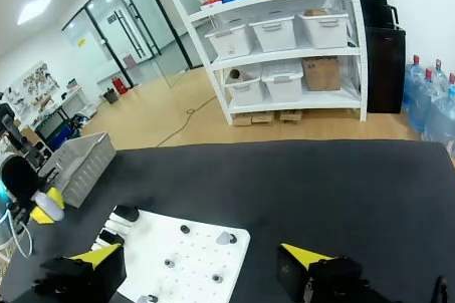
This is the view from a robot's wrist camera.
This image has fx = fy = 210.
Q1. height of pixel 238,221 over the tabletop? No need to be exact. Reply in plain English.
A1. Its height is 0.00 metres.

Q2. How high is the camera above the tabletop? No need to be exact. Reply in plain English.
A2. It's 0.27 metres up.

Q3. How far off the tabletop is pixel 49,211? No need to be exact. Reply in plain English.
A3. It's 0.15 metres up.

